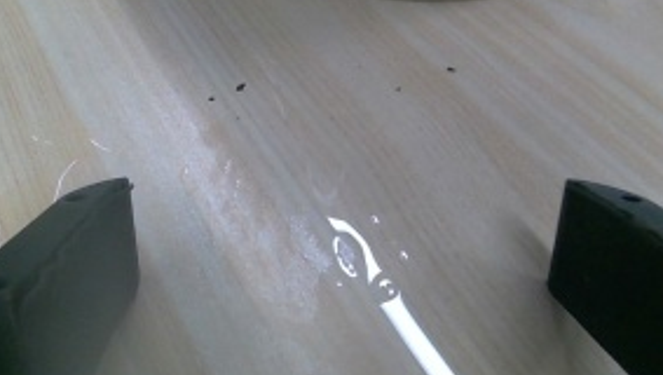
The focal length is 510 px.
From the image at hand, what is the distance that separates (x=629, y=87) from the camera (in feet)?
0.421

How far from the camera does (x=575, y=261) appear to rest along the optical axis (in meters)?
0.087

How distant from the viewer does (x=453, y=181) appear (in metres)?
0.114

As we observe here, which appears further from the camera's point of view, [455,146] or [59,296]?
[455,146]

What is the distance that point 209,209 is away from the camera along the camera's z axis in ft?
0.352

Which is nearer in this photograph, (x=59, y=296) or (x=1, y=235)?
(x=59, y=296)

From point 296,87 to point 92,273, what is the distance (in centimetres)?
7.0

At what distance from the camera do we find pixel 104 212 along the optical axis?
72 millimetres

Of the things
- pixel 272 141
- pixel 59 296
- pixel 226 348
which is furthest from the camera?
pixel 272 141

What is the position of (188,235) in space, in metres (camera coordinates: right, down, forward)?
(-0.030, 0.010, 0.104)

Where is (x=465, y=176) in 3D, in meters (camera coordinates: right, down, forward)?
(0.029, -0.002, 0.114)

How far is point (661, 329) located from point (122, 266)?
0.080m

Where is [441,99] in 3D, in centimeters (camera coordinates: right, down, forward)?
(2.6, -2.1, 12.4)

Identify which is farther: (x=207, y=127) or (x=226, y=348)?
(x=207, y=127)

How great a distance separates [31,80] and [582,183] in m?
0.123

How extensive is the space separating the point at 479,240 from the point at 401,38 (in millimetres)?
57

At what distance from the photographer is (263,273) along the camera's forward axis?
10.2cm

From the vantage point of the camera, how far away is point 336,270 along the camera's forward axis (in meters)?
0.103

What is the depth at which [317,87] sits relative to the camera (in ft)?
0.405

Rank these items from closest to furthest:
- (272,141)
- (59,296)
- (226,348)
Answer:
(59,296) → (226,348) → (272,141)

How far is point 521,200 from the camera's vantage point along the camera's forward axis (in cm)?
11.2

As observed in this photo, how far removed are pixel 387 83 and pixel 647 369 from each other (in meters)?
0.078
